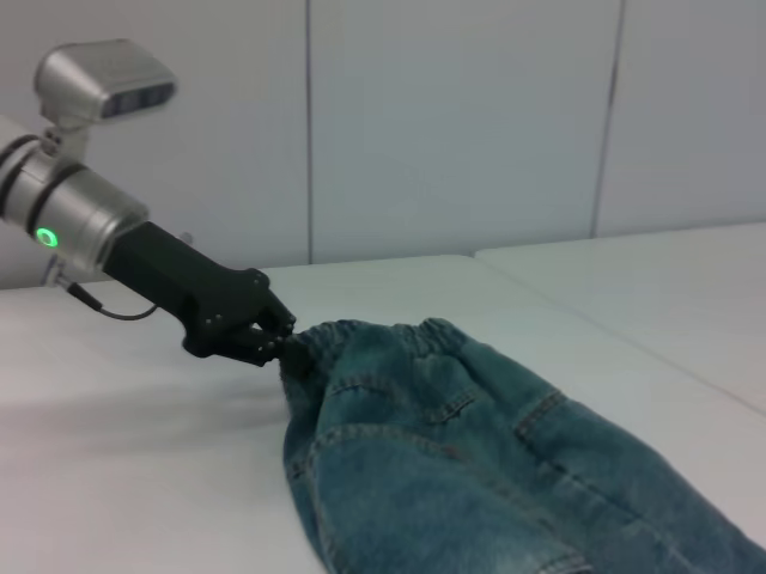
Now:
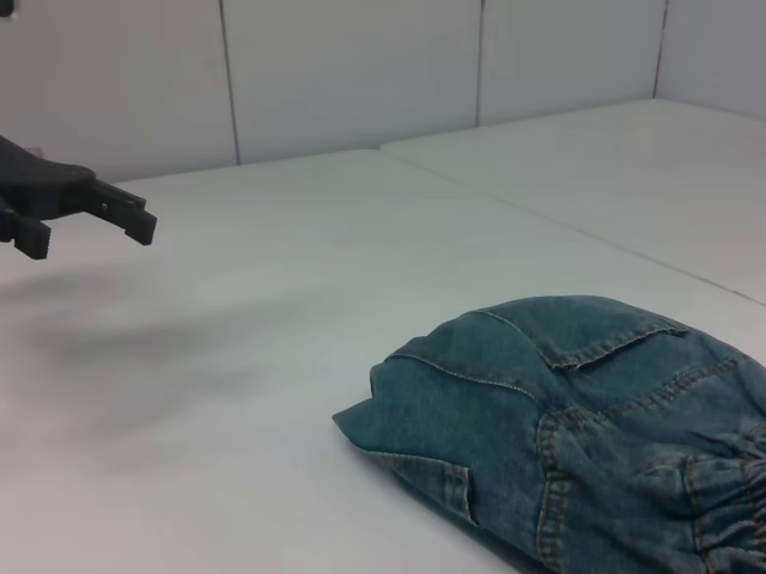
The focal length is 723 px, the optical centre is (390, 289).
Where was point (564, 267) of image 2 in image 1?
[714, 453]
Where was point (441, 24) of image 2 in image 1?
[557, 120]
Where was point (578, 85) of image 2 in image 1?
[719, 198]
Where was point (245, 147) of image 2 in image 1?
[321, 245]
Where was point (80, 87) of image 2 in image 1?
[142, 168]
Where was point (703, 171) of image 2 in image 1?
out of view
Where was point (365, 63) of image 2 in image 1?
[465, 160]
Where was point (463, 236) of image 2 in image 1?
[569, 386]
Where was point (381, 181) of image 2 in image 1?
[470, 297]
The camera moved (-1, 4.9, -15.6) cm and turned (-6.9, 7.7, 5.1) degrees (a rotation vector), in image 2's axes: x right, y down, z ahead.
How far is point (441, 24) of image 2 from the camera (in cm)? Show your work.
Match in image 1: (557, 120)
Lens distortion: small
With the camera's turn undone = (557, 120) rotated by (6.9, -7.7, -5.1) degrees = (442, 19)
Disparity in y = 19 - 24 = -5 px, too small to triangulate
Estimated depth ≈ 103.3 cm
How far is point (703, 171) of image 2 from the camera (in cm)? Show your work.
Match in image 1: out of view, so can't triangulate
Estimated depth ≈ 91.1 cm
